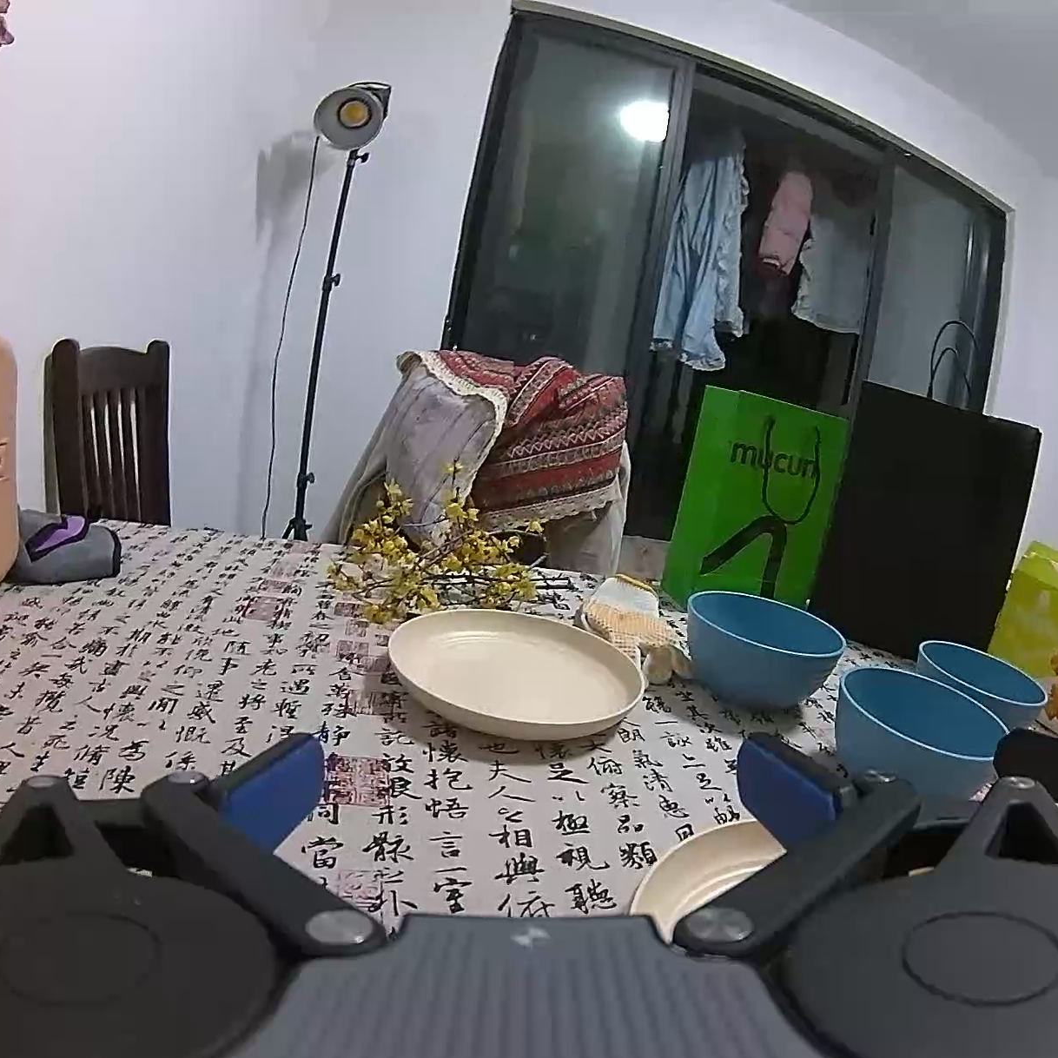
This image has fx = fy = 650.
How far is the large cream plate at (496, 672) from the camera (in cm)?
51.2
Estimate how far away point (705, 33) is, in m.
1.736
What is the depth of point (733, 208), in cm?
251.0
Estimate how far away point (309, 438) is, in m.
1.806
